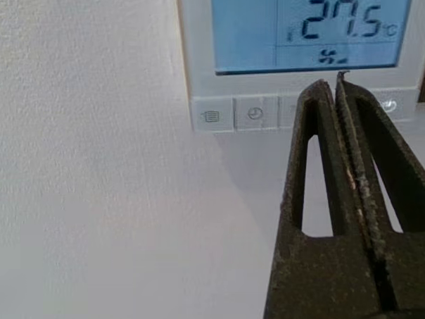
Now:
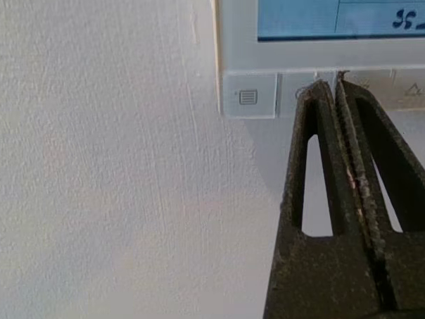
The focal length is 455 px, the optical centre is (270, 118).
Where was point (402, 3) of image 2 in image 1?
[324, 45]
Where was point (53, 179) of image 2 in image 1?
[63, 181]
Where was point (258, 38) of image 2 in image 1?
[216, 72]
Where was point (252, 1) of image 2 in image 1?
[209, 47]
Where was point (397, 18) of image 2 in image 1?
[322, 56]
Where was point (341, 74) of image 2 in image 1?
[281, 98]
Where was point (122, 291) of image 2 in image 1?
[120, 276]
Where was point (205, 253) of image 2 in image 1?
[189, 243]
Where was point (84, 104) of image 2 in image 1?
[87, 122]
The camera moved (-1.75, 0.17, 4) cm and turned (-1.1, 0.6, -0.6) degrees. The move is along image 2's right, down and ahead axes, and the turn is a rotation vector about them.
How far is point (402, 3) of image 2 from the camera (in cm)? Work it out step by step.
Same point in image 1: (324, 45)
Lens distortion: small
Without the rotation = (324, 45) rotated by (1.1, -0.6, 0.6) degrees = (320, 37)
Disparity in x = 320 - 402 = -82 px
Pixels from centre = 320 - 270 = 50 px
Depth = (focal length * move right - pixels from centre * move ahead) / disparity = (455 * (-1.75) - 50 * 4) / (-82) = (-796.25 - 200) / (-82) = -996.25 / (-82) = 12.1 cm
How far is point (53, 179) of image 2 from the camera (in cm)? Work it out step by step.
Same point in image 1: (63, 181)
Lens distortion: small
Without the rotation = (63, 181) rotated by (1.1, -0.6, 0.6) degrees = (57, 170)
Disparity in y = 170 - 179 = -9 px, too small to triangulate
Estimated depth: about 16.1 cm
